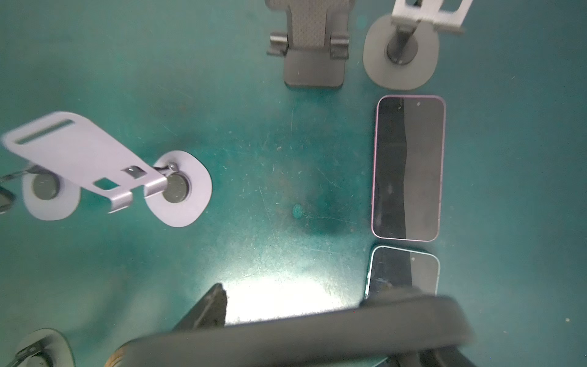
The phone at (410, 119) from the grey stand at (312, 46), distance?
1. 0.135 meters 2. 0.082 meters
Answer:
1.
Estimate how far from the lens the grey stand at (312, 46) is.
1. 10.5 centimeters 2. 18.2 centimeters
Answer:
2.
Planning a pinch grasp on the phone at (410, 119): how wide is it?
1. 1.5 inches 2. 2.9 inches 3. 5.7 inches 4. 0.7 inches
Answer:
2.
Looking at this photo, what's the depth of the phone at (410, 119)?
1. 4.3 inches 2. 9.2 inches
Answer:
2.
